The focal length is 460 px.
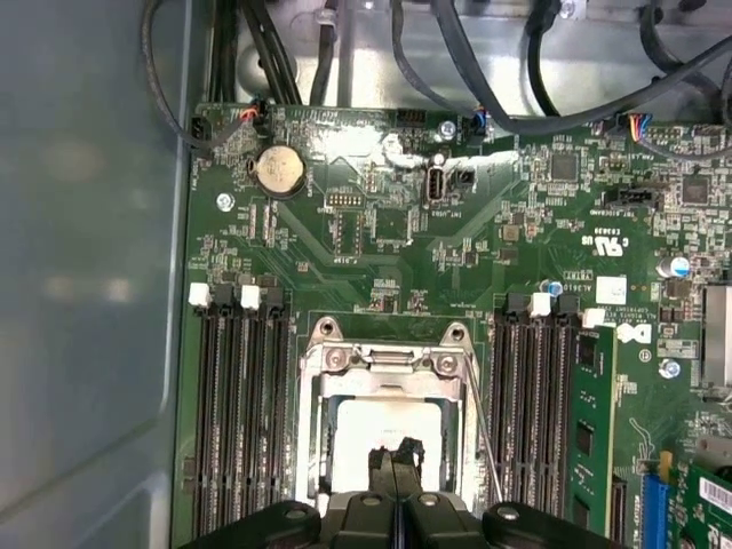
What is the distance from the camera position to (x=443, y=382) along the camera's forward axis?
190 mm

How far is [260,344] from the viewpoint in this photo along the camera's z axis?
193mm

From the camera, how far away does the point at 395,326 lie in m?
0.197

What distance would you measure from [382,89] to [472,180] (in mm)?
65

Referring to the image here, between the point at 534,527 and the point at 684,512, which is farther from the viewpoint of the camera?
the point at 684,512

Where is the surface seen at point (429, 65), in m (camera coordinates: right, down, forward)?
(0.031, -0.102, 0.214)

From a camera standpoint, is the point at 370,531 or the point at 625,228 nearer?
the point at 370,531

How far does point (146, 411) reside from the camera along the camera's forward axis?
174 mm

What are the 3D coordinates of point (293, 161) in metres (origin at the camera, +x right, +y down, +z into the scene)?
(-0.030, -0.051, 0.192)

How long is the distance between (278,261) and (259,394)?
57 millimetres

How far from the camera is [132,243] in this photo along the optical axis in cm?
15.9

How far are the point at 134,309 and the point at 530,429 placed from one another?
165mm

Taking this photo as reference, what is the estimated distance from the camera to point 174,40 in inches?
7.17

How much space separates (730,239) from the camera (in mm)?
198

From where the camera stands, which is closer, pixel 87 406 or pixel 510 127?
pixel 87 406

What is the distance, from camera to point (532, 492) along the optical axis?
193 mm

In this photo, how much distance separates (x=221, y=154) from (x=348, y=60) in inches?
2.98
